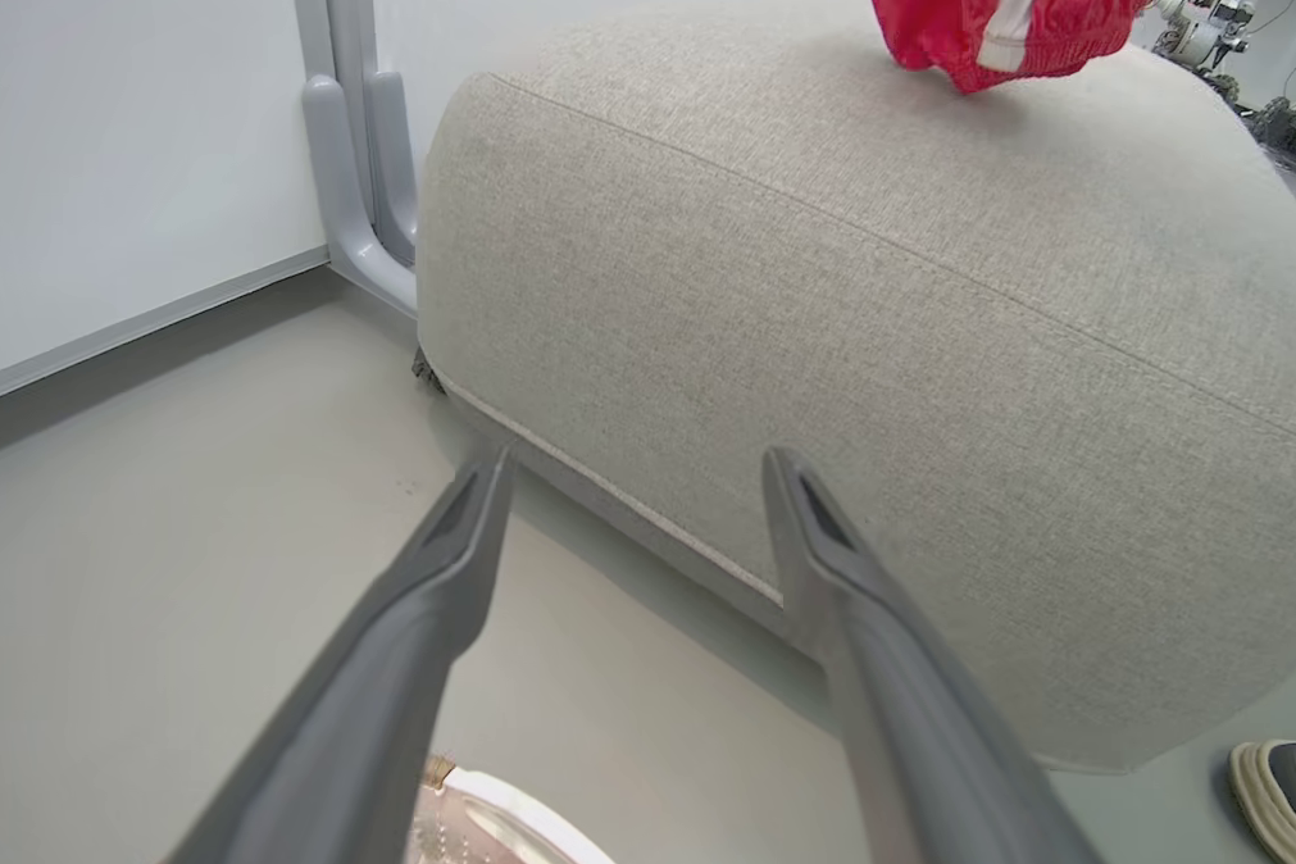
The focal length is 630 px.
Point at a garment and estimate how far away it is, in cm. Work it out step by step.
Position in the image: (992, 36)
Edges: (886, 41), (1124, 41)
Size in pixels = 1124 - 886 = 238 px
True size: about 11.2 cm
Depth = focal length * true size / size in pixels = 630 * 11.2 / 238 = 29.6 cm
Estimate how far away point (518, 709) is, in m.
0.421
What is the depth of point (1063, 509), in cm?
26.5
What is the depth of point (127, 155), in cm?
45.0
